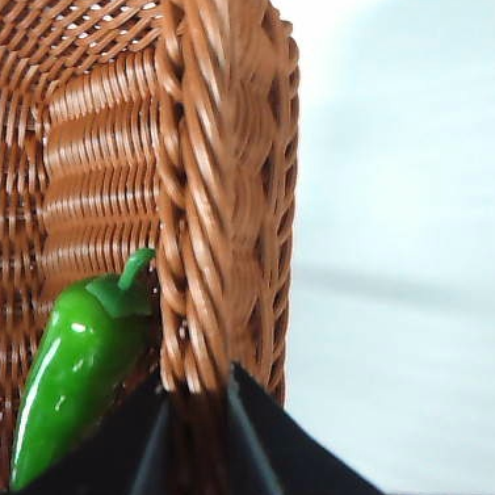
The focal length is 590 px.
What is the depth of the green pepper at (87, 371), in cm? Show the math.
Actual size ≈ 3.2 cm
Edge pixels: (35, 353), (123, 384)
Apparent size = √((123 − 35)² + (384 − 353)²) = 93 px
Depth = focal length × actual size / apparent size = 590 × 3.2 / 93 = 20.3 cm
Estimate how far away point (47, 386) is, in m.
0.195
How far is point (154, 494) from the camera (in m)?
0.101
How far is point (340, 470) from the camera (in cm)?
8.7
